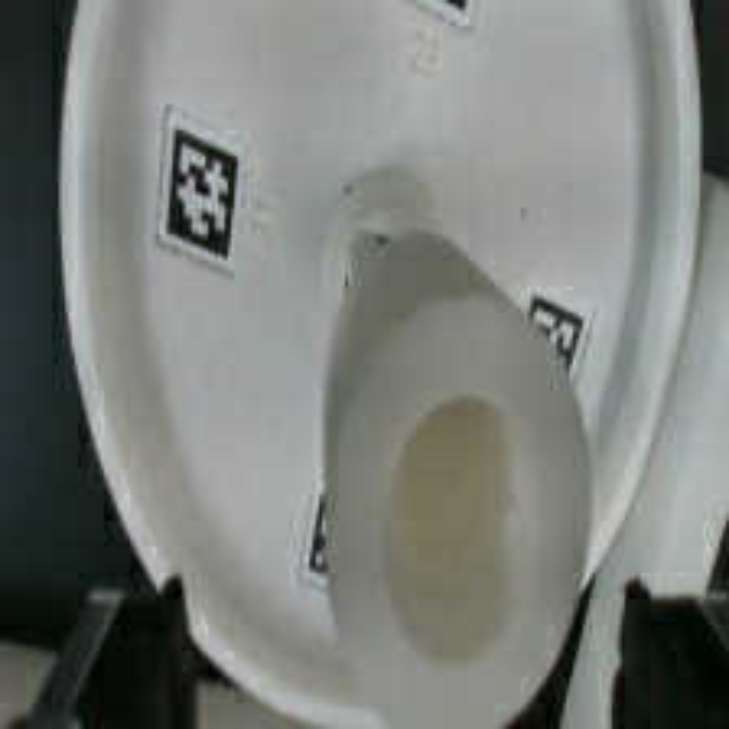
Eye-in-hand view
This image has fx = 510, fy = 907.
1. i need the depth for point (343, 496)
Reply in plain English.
The distance from the camera to point (343, 496) is 8 cm.
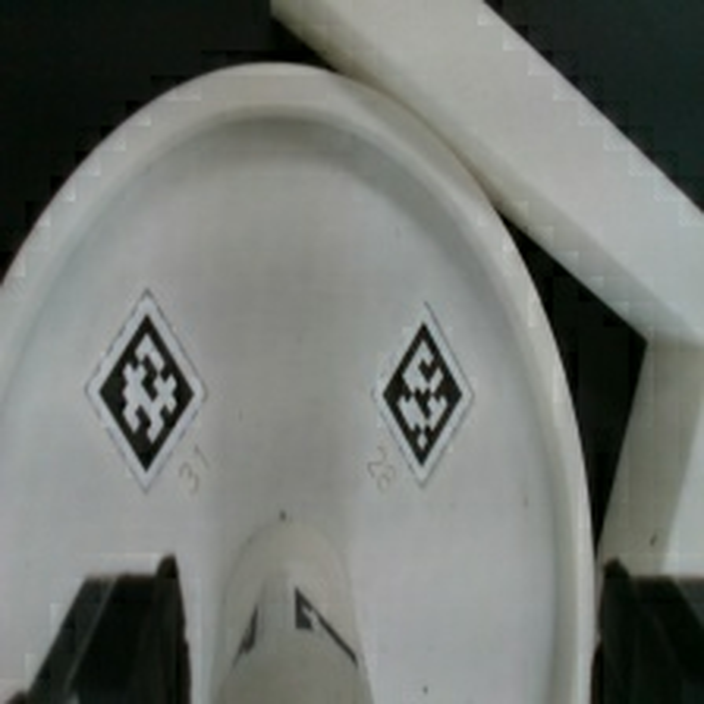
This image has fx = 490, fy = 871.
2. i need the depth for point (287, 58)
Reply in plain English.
The distance from the camera to point (287, 58) is 16 cm.
